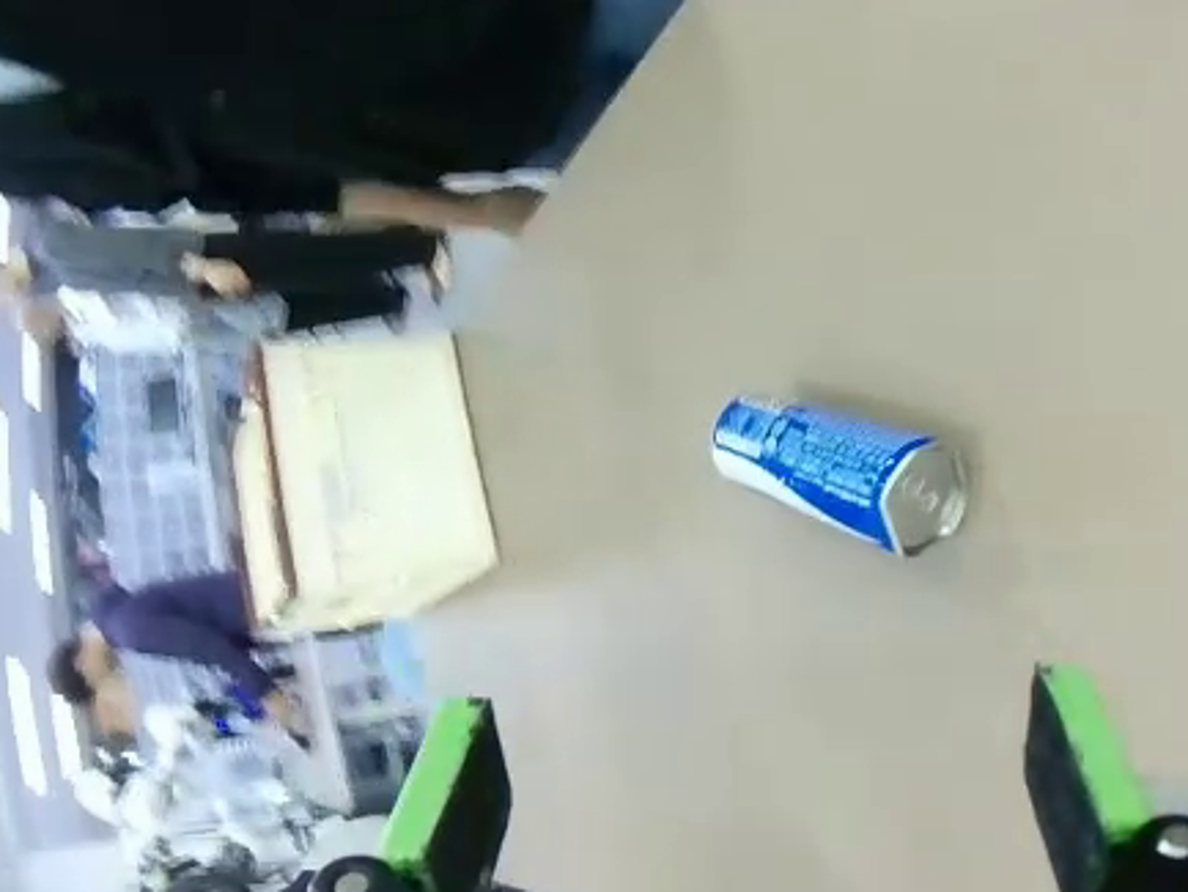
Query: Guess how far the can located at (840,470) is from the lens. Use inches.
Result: Roughly 16.1 inches.
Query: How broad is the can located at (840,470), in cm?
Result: I'd say 4.7 centimeters.
